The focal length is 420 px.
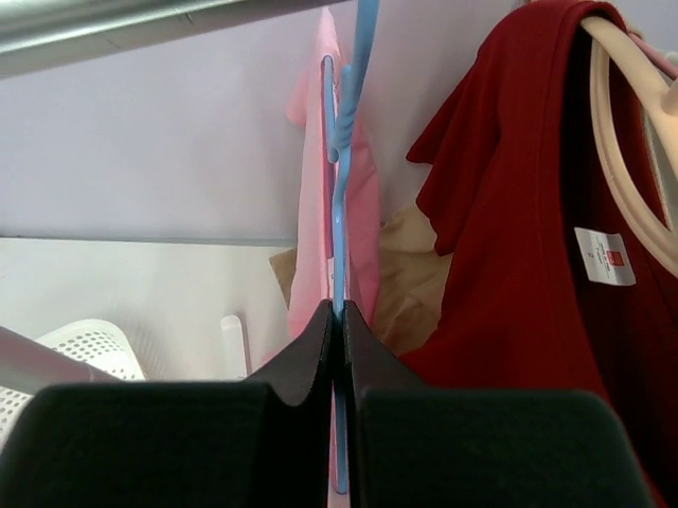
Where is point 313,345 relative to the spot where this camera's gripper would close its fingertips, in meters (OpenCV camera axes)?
(-0.006, 0.005, -0.048)

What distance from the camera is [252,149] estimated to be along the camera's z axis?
0.51m

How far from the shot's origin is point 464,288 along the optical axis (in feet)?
1.11

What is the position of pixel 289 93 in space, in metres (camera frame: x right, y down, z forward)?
(-0.058, -0.174, 0.440)

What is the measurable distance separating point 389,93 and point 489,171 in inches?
7.00

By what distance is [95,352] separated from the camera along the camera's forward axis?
0.58 meters

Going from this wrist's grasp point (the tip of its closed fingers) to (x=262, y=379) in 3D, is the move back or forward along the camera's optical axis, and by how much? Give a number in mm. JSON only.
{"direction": "back", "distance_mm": 69}

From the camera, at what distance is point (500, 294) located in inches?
10.09

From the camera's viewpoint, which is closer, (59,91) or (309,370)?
(309,370)

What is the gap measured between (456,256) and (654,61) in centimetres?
23.5

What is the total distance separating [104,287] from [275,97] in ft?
1.46

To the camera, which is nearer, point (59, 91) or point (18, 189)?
point (59, 91)

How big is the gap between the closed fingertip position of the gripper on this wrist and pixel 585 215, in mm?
126

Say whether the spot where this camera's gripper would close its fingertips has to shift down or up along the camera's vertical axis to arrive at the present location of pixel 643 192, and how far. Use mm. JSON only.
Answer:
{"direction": "up", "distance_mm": 42}

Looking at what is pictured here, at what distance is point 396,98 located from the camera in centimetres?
44.2

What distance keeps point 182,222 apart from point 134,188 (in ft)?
0.30

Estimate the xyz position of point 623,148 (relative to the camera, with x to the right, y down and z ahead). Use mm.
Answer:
(117, -45, 172)

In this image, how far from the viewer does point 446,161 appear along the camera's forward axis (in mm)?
425

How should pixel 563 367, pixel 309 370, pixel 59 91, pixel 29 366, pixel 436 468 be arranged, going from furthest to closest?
pixel 59 91 → pixel 563 367 → pixel 29 366 → pixel 309 370 → pixel 436 468

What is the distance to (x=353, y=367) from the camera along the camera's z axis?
0.288ft

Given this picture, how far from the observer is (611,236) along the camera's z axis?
7.18 inches

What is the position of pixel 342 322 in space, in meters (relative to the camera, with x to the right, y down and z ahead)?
(0.000, 0.020, 0.124)

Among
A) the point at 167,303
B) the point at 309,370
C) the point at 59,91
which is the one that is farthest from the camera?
the point at 167,303

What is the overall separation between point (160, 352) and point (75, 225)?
28.3 centimetres

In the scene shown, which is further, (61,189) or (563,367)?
(61,189)

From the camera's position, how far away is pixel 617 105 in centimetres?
17.6

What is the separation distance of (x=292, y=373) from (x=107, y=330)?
0.55 meters
